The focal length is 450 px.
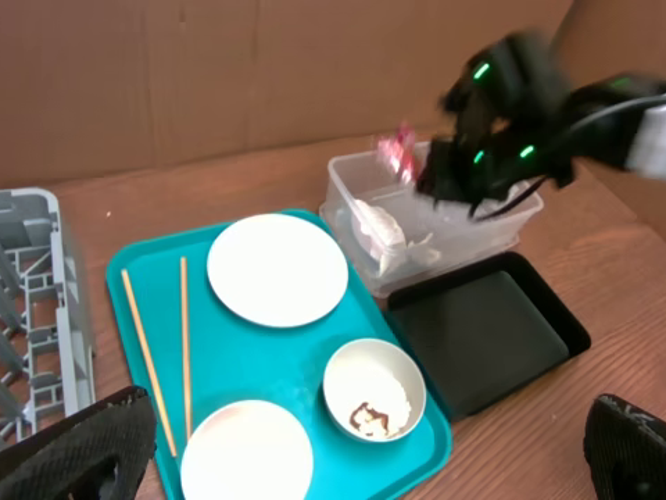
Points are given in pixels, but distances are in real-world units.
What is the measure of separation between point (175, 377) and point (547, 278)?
58.8 cm

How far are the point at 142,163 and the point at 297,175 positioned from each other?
0.781ft

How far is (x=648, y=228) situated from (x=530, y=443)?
614mm

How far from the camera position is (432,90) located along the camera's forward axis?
0.874 metres

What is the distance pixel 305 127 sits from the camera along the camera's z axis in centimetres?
80.2

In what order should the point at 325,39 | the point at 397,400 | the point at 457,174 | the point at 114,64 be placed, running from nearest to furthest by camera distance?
the point at 457,174 → the point at 397,400 → the point at 114,64 → the point at 325,39

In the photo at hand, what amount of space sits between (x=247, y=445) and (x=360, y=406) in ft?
0.427

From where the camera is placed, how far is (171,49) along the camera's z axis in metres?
0.589

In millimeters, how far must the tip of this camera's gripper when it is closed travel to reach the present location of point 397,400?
464

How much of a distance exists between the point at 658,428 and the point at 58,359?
0.559 m

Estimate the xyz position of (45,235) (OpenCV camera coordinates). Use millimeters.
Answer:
(-339, -17, 561)

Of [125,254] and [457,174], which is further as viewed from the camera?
[125,254]

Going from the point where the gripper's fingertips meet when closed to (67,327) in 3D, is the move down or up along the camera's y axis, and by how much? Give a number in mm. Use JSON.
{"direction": "down", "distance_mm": 36}

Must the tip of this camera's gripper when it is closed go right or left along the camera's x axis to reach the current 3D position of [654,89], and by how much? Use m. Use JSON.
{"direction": "right", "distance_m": 0.230}

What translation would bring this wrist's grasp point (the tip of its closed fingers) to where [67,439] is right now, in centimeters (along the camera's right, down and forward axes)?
(-4.9, -0.4, -2.1)

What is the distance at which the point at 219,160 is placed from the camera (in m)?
0.761

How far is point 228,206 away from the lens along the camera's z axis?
27.52 inches

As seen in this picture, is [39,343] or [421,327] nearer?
[39,343]

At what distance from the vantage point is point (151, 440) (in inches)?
3.96

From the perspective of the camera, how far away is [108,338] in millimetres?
536

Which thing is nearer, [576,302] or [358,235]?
[358,235]

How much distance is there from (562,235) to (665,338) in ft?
0.793

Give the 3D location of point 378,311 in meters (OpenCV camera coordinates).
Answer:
(0.063, 0.084, 0.612)

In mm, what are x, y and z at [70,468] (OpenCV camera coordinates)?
(-41, 34, 74)

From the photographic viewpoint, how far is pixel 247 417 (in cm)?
46.7

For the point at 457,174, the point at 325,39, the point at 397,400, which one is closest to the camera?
the point at 457,174

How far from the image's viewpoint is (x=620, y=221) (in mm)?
885
